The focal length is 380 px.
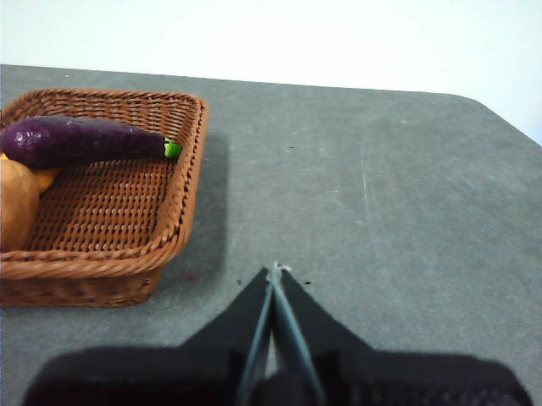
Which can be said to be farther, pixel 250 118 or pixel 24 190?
pixel 250 118

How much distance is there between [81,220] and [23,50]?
527 mm

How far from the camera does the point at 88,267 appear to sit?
0.673 feet

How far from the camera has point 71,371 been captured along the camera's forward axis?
52 millimetres

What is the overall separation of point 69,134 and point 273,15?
0.469m

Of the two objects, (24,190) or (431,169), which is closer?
(24,190)

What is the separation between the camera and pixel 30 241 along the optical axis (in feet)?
0.947

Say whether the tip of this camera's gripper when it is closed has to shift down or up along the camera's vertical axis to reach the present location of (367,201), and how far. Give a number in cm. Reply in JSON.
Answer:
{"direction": "up", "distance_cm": 2.6}

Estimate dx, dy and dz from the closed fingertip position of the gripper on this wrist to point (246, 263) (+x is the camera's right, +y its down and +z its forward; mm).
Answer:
(-25, 24, 173)

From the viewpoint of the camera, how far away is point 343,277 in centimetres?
30.3

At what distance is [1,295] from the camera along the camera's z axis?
238 mm

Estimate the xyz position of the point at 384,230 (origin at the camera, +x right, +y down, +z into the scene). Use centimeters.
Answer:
(10.1, 2.7, 35.9)

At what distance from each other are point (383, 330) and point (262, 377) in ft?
0.610

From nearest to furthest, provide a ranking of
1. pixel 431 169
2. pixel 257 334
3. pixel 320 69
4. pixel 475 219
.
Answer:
pixel 257 334, pixel 475 219, pixel 431 169, pixel 320 69

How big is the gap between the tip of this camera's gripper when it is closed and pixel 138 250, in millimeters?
115

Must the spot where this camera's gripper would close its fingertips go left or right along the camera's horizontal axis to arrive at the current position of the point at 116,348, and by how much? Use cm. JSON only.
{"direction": "left", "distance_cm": 2.4}

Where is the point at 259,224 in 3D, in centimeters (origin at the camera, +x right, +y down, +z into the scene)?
(-1.7, 2.1, 35.0)

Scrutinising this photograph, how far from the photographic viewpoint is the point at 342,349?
7.8cm

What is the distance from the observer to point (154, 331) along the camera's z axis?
24.7 cm

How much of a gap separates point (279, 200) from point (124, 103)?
0.669ft

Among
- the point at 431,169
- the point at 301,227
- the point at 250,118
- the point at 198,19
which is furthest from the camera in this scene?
the point at 198,19

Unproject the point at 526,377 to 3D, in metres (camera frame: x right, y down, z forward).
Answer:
(0.159, 0.113, 0.243)

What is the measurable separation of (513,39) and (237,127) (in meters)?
0.535

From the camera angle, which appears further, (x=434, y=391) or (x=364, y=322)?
(x=364, y=322)

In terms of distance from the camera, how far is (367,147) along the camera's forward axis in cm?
51.2

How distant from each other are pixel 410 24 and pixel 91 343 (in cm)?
67.9

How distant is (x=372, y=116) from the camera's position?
61.4 cm
